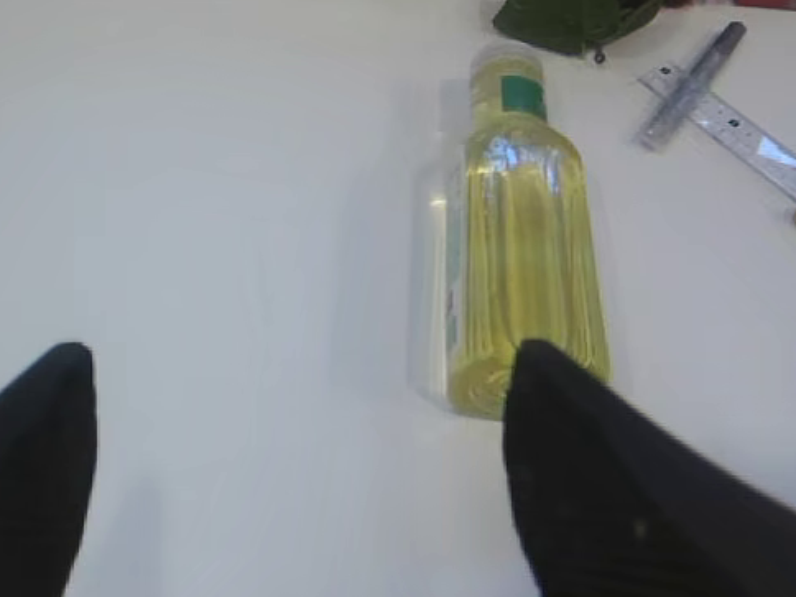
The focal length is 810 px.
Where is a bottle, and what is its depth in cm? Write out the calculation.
Position in the image: (520, 222)
Endpoints: (448, 232), (591, 232)
Span in the image = 591 - 448 = 143 px
True span ~ 7.0 cm
Distance from the camera = focal length * true span / span in the image = 810 * 7.0 / 143 = 39.7 cm
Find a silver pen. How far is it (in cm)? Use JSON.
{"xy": [696, 79], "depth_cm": 49.8}
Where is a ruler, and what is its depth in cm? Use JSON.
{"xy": [714, 115], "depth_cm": 48.3}
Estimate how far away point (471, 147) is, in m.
0.401
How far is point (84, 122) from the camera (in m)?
0.480
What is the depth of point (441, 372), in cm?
38.3
